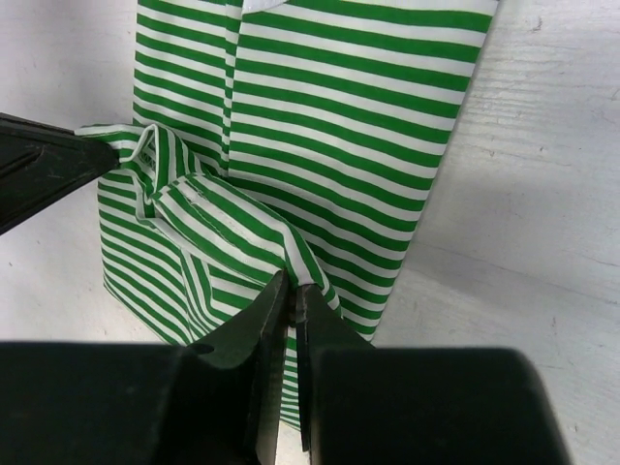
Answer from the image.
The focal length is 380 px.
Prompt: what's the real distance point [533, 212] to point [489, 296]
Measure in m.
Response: approximately 0.039 m

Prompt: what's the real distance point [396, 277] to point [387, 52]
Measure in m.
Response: approximately 0.097 m

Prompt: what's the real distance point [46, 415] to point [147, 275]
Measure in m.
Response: approximately 0.249 m

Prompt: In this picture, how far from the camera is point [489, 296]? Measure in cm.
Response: approximately 15.8 cm

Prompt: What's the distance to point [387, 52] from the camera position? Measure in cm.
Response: approximately 14.7 cm

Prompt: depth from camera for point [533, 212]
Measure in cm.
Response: approximately 14.1 cm

